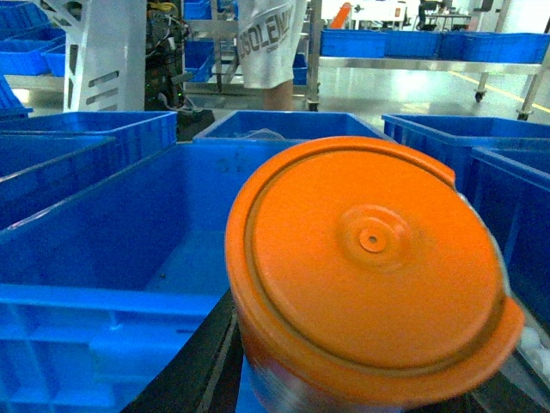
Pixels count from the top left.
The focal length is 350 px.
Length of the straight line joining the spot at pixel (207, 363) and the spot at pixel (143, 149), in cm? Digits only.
82.7
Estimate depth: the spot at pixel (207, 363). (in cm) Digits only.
6.6
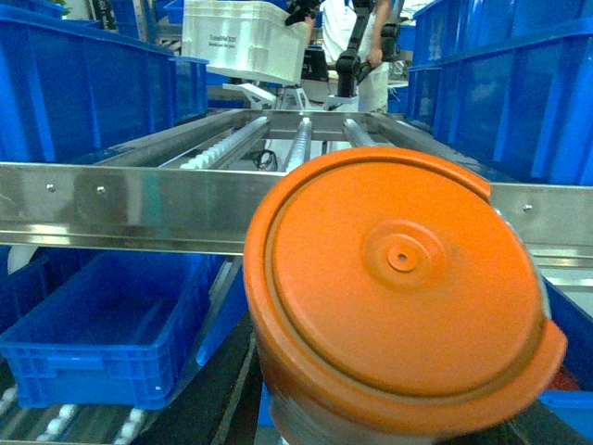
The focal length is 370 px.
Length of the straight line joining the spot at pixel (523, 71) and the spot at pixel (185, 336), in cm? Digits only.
82.0
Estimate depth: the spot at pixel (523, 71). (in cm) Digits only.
44.8
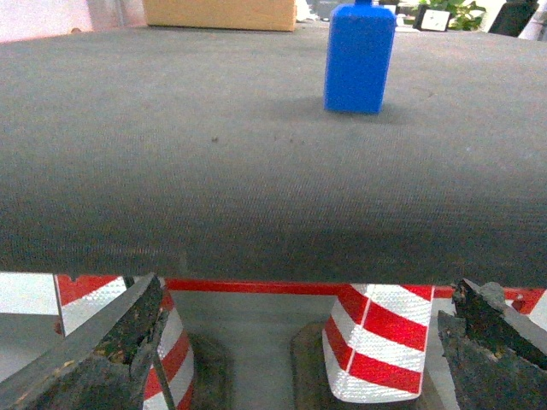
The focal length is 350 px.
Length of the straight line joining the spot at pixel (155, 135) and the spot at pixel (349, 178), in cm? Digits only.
13.4
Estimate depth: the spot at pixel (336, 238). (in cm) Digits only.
19.7
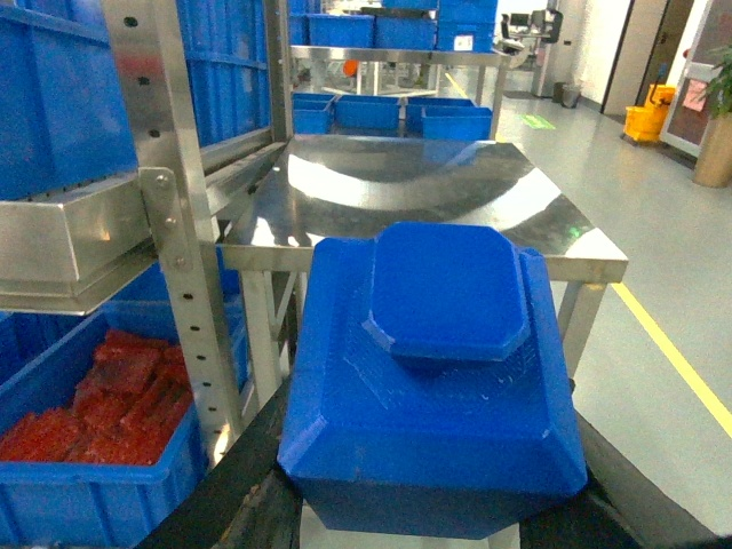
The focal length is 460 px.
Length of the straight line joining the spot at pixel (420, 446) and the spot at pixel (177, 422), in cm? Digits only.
89.2
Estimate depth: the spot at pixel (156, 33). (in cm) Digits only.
41.2
